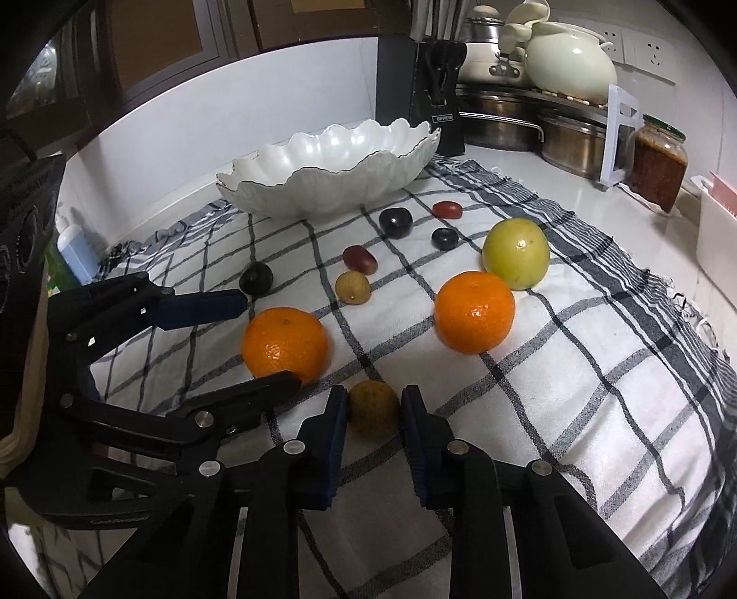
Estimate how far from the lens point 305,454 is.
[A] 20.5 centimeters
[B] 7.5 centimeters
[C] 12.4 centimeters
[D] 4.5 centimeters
B

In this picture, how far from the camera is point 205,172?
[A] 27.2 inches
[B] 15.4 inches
B

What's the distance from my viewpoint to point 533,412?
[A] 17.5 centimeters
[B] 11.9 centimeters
B

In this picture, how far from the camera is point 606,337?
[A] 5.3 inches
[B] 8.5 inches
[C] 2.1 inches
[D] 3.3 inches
A

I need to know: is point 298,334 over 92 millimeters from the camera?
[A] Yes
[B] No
A

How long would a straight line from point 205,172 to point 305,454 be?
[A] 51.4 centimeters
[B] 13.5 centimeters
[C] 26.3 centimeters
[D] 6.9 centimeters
A

